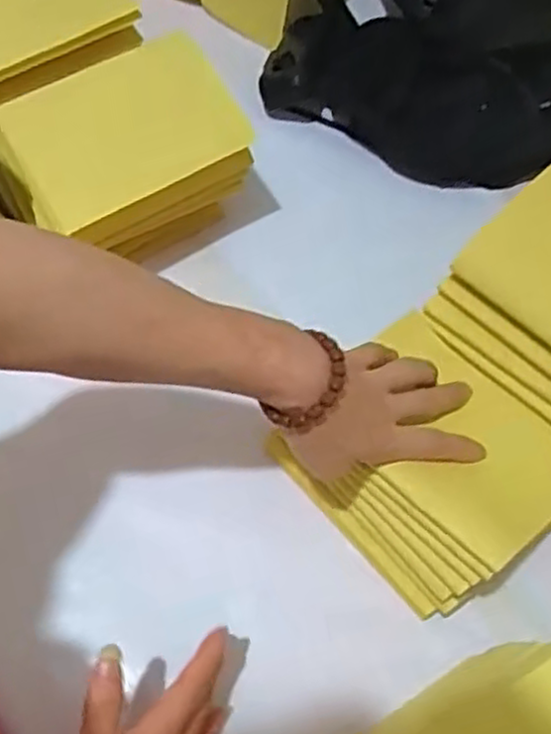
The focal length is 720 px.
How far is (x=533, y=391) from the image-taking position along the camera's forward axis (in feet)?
1.60

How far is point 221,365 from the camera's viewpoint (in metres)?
0.36

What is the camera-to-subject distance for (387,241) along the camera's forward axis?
0.67 metres

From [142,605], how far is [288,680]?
107 mm

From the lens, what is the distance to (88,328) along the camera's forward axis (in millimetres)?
319

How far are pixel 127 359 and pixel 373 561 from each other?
0.24m

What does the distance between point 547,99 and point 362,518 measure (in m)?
0.42

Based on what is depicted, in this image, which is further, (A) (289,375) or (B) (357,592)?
(B) (357,592)

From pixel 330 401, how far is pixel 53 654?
24.4 centimetres

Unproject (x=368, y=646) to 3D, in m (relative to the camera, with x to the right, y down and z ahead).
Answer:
(0.059, 0.183, 0.463)

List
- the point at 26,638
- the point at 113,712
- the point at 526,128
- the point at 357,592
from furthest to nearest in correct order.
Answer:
the point at 526,128, the point at 357,592, the point at 26,638, the point at 113,712

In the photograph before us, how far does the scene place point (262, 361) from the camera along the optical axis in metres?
0.36

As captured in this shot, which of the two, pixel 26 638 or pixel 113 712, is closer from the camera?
pixel 113 712

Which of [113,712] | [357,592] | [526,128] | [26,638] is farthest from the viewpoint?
[526,128]

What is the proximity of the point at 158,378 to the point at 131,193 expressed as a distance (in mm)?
211

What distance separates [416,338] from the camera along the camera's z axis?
20.29 inches

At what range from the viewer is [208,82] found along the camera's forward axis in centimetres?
55.7

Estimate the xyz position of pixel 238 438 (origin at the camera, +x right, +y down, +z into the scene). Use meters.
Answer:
(-0.028, 0.051, 0.501)

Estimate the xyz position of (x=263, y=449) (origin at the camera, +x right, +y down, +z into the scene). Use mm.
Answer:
(-10, 59, 504)

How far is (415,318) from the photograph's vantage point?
0.52m

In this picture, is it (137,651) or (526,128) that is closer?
(137,651)

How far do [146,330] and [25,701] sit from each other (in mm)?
269

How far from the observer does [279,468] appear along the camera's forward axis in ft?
1.66
